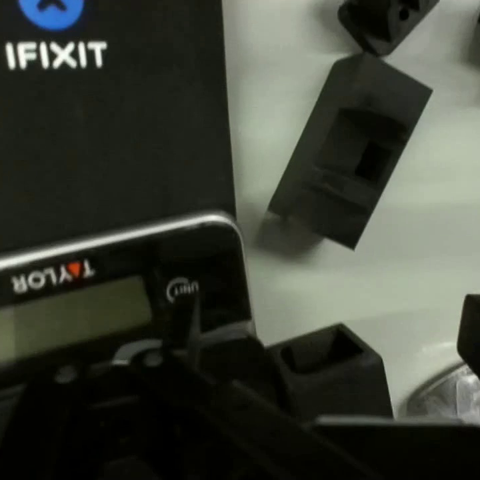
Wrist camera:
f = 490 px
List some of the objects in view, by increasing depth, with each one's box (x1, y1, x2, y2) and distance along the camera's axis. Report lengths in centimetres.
1. black hollow plastic block: [268, 54, 432, 249], 20.0 cm
2. black hollow plastic block: [268, 325, 393, 422], 21.4 cm

